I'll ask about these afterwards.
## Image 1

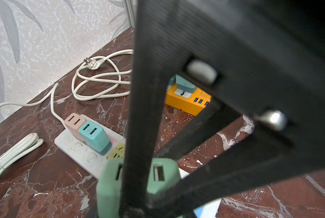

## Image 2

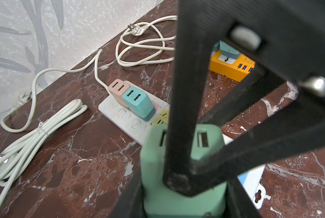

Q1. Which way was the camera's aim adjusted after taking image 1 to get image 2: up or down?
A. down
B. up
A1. A

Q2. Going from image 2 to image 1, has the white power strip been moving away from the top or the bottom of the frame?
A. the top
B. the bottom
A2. A

